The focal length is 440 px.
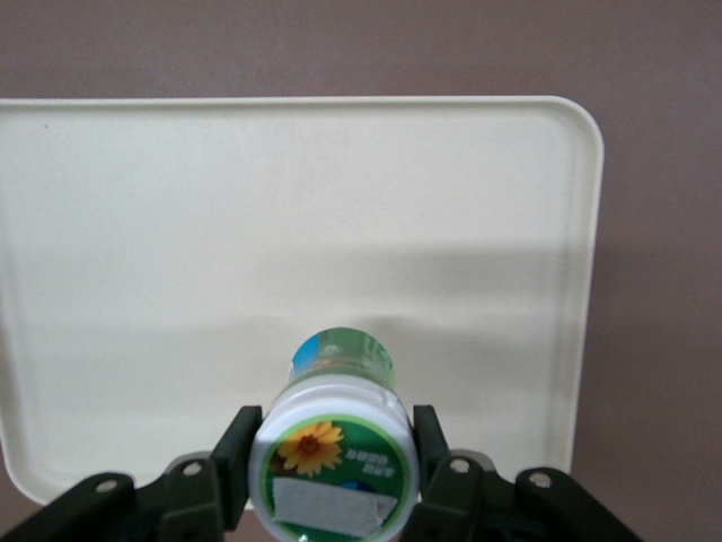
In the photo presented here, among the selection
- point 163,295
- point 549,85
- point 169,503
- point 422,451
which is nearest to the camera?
point 169,503

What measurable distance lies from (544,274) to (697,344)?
0.12 metres

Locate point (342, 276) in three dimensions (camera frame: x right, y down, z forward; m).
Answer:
(-0.015, 0.003, 0.277)

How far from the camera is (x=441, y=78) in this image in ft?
0.83

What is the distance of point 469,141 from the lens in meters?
0.26

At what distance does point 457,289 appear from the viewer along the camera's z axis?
278mm

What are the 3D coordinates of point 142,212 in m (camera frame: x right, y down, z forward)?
(-0.140, -0.037, 0.270)

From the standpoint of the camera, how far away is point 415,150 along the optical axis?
0.26 metres

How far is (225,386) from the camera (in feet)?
0.96

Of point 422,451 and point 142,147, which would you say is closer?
point 422,451

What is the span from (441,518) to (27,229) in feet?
1.01

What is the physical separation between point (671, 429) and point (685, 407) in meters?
0.02

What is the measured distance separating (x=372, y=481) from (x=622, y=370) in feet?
0.77

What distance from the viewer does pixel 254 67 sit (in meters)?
0.25

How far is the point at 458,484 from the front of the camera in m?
0.10

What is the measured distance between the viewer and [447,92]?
0.838 feet

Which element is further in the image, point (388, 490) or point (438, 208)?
point (438, 208)
